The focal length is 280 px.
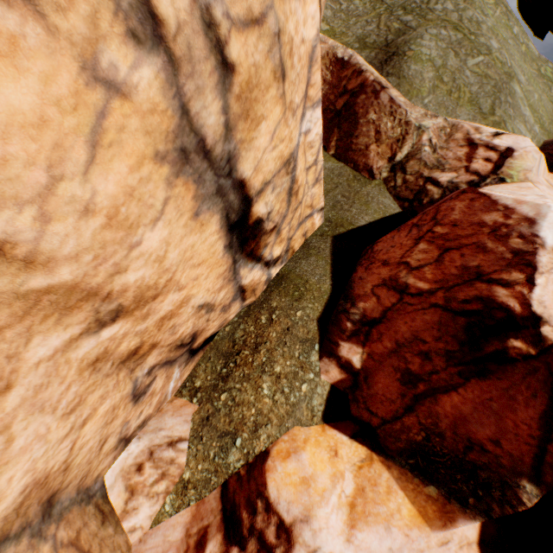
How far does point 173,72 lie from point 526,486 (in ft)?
29.0

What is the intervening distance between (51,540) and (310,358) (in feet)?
19.8

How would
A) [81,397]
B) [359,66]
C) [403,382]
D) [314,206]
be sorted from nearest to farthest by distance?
1. [81,397]
2. [403,382]
3. [314,206]
4. [359,66]

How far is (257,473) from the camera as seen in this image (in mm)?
6316

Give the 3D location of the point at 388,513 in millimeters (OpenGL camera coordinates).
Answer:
(2306, -4889, -5699)

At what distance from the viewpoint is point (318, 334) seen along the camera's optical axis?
8.28m

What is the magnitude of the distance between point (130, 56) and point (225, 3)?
159 centimetres

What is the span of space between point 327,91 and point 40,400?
613 inches

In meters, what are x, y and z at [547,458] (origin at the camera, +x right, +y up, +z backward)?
(5.22, -3.50, -5.33)

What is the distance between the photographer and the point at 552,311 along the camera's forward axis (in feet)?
19.6

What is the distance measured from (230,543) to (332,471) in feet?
8.08

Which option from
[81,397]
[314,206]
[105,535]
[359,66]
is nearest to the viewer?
[81,397]

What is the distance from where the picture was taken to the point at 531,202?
22.7 feet

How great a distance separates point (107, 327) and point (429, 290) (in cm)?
717

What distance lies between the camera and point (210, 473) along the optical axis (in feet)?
21.4

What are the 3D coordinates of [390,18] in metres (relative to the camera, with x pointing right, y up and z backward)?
(6.50, 14.76, -15.83)

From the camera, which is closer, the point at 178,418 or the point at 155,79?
the point at 155,79

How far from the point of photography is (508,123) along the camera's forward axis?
44.1 feet

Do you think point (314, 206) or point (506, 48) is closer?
point (314, 206)

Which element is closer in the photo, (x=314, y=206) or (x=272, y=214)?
(x=272, y=214)

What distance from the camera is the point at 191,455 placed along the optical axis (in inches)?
265

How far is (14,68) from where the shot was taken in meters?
2.03

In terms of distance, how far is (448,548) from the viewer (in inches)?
216
